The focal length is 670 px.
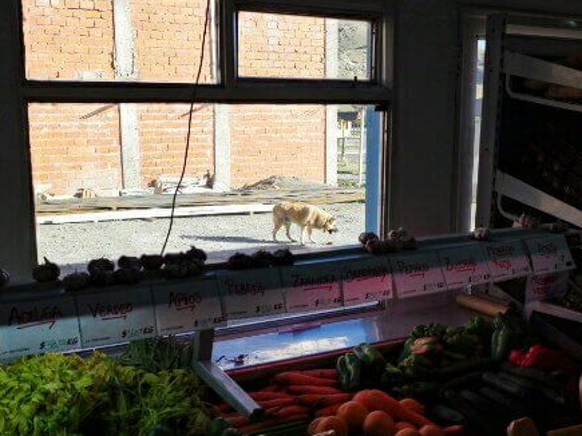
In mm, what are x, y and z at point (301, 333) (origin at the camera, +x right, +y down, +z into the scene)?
(58, 631, 3633)

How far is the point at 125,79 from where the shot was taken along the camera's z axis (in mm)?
3039

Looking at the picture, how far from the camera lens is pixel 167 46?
3145mm

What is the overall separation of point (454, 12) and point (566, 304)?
1.70 m

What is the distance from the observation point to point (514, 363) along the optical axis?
2.98 m

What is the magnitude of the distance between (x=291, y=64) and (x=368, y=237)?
50.7 inches

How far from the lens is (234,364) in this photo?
2.99 metres

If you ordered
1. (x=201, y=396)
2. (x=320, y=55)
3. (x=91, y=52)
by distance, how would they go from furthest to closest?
(x=320, y=55) → (x=91, y=52) → (x=201, y=396)

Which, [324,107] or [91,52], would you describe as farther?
[324,107]

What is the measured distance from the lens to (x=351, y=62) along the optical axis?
366 cm

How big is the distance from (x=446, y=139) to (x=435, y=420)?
182cm

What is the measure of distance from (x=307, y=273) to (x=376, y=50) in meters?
1.92

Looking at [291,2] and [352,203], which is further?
[352,203]

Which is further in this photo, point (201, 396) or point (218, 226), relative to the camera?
point (218, 226)

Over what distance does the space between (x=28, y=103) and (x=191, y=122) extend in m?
0.76

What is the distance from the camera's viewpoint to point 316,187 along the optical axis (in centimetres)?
392

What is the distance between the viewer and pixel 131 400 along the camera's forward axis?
2.15 meters

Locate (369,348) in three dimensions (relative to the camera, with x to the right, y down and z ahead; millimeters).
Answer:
(347, 574, 2938)

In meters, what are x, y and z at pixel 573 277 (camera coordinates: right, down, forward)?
(1.44, 0.30, 3.44)

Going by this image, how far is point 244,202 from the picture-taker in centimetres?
372

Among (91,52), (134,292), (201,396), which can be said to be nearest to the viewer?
(134,292)

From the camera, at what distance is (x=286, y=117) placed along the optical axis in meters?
3.58

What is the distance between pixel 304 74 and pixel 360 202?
2.91 ft
